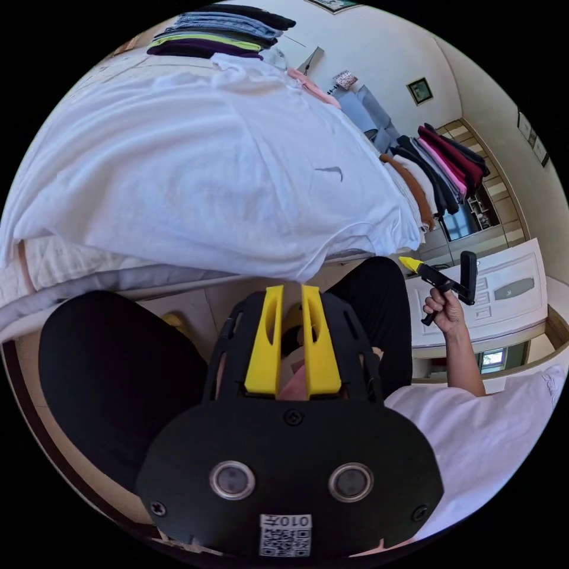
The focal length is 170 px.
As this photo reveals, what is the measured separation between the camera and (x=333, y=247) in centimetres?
23.4

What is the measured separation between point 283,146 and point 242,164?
4.5 cm

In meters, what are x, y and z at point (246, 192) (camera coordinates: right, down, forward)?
(-0.031, -0.073, 0.112)

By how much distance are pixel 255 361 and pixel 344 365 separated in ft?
0.132

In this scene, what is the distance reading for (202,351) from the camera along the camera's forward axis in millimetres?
517

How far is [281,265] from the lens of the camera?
187 millimetres

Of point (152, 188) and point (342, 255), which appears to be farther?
point (342, 255)

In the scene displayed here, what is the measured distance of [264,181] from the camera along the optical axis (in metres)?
0.114

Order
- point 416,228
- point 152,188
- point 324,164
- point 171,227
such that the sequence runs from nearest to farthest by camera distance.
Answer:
point 152,188
point 171,227
point 324,164
point 416,228

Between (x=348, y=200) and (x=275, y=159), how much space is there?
0.119 meters

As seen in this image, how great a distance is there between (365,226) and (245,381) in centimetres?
27.7

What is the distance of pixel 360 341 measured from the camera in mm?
79

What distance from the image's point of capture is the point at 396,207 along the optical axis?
0.323m

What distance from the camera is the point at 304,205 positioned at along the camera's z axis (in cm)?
15.3

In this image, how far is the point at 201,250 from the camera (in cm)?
12.2

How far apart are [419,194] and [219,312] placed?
90.8cm

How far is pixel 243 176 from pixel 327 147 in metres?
0.121

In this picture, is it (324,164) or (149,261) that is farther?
(324,164)

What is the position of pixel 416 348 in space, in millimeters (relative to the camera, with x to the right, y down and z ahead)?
(1840, 844, 1852)

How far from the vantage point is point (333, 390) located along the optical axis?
0.060 metres

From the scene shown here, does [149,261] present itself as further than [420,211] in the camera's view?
No

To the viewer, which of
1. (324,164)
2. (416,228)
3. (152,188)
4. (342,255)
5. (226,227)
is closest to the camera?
(152,188)

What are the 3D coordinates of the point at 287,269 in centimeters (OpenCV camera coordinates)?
(0.0, -2.3, 19.4)
